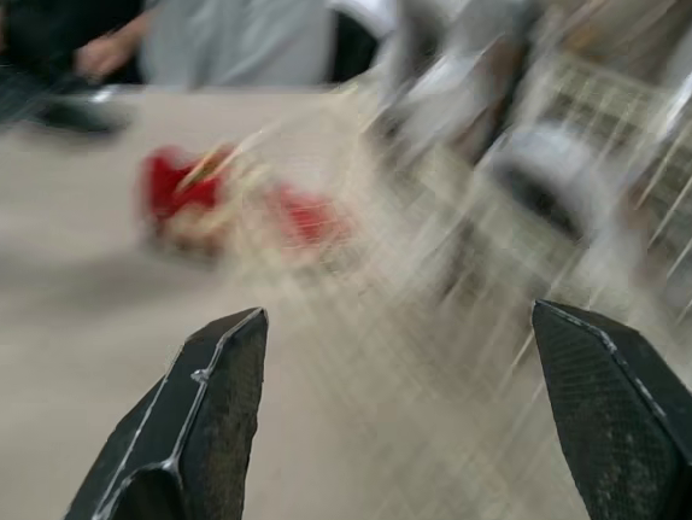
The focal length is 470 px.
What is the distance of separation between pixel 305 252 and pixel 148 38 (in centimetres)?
72.5

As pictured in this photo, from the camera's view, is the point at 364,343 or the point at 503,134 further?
the point at 364,343

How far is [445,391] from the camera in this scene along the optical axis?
27.0 centimetres

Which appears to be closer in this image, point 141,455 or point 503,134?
point 141,455

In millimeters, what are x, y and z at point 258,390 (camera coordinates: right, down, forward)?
(-18, 27, 96)

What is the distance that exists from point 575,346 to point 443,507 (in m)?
0.17

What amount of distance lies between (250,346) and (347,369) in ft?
0.63

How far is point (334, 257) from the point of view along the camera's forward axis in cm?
35.9

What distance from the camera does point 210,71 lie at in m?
0.83

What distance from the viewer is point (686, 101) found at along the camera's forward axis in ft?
0.54

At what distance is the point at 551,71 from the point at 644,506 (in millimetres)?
187

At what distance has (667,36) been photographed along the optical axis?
0.588ft

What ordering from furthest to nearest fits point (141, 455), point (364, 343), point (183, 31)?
1. point (183, 31)
2. point (364, 343)
3. point (141, 455)

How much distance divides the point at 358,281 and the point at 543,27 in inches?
7.83

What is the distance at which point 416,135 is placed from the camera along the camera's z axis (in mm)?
199

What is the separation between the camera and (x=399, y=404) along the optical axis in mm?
260

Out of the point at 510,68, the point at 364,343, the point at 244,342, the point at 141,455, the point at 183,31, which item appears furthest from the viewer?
the point at 183,31

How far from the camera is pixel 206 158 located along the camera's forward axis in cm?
33.1

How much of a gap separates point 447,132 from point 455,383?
15.0 centimetres

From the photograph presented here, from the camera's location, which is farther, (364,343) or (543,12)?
(364,343)

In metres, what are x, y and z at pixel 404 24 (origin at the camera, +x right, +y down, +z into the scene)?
(0.026, -0.104, 0.208)

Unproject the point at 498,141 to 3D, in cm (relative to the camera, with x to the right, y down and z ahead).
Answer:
(6.8, -5.2, 20.8)

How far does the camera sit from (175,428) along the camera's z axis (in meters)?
0.06
